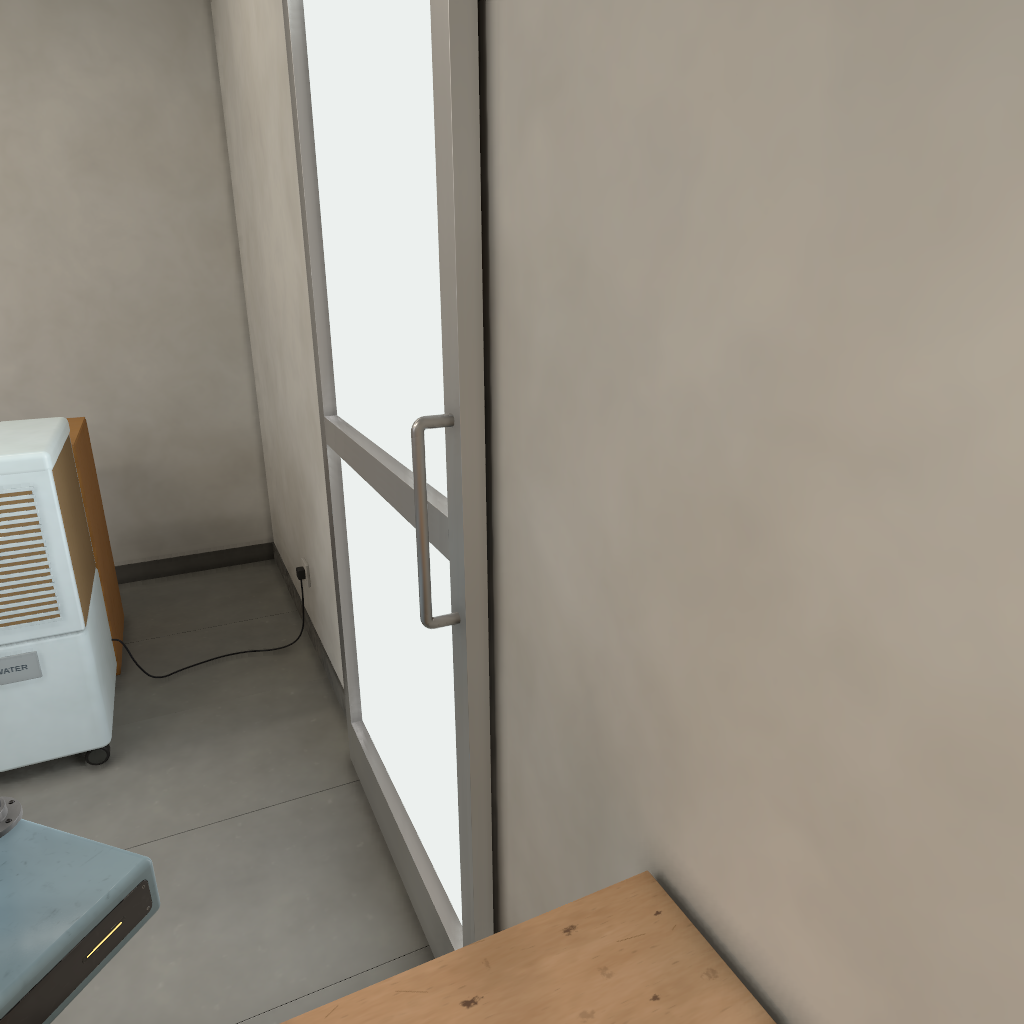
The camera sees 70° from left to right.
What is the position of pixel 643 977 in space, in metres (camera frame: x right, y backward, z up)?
(0.117, -0.644, -0.413)

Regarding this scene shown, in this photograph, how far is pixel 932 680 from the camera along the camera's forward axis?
441 millimetres

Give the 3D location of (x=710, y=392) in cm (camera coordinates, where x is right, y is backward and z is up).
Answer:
(15.9, -58.3, 9.6)

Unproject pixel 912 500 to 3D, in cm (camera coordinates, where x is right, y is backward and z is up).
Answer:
(24.0, -43.6, 0.7)

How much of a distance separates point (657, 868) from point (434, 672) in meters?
0.675

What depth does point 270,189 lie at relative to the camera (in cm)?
229.4

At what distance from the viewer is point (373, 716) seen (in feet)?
6.384

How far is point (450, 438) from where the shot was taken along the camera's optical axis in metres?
1.010

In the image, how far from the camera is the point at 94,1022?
142.3cm

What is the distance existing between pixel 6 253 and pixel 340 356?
210.2 cm

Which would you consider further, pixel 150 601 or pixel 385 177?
pixel 150 601

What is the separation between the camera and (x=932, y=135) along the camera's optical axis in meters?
0.394

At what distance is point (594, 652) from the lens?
81.7 centimetres

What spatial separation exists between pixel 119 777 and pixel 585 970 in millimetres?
1927

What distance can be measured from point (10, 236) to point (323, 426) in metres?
2.029

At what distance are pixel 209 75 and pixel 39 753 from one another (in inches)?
104.79

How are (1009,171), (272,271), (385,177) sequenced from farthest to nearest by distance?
1. (272,271)
2. (385,177)
3. (1009,171)

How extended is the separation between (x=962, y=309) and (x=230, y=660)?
2.766m

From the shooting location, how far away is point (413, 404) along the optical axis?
1246mm

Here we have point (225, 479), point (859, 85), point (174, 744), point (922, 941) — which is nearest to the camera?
point (859, 85)

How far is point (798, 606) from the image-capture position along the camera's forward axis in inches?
20.87

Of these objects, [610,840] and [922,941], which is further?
[610,840]

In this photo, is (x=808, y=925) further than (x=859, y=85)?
Yes
